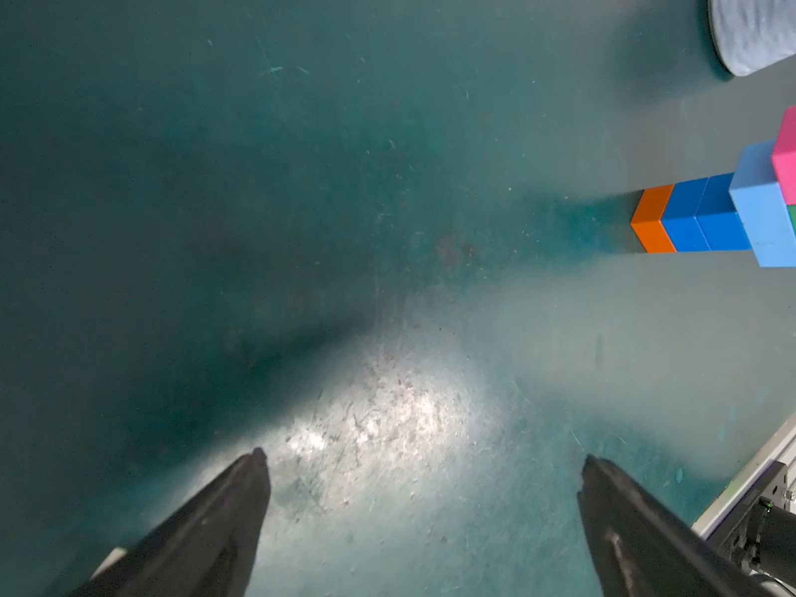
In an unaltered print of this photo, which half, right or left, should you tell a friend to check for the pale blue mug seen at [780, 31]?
Right.

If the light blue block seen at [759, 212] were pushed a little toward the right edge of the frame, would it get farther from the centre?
Yes.

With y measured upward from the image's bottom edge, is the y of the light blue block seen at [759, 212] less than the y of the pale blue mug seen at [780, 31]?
Yes.

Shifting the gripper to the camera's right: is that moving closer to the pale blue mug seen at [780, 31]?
Yes.

